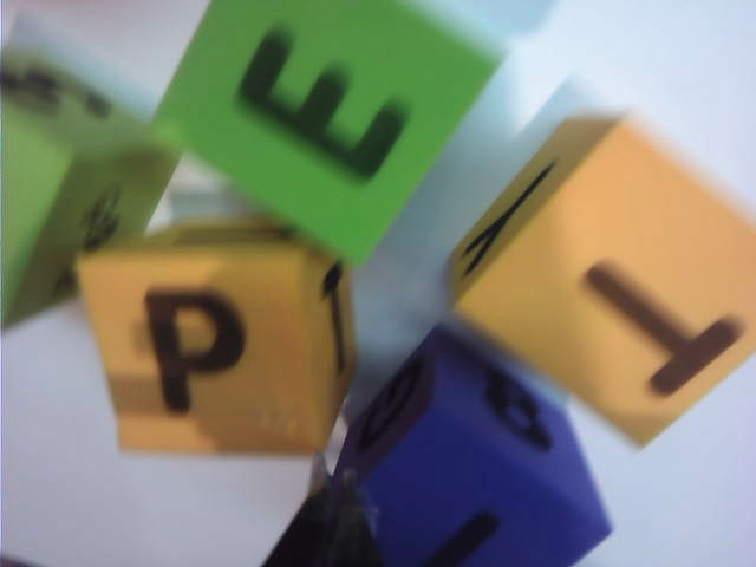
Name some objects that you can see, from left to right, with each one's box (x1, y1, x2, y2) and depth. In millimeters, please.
- green letter cube: [1, 48, 178, 326], 114 mm
- orange letter cube: [79, 219, 354, 452], 116 mm
- green letter cube: [157, 0, 498, 261], 101 mm
- blue letter cube: [335, 327, 611, 567], 120 mm
- orange letter cube: [452, 118, 756, 443], 104 mm

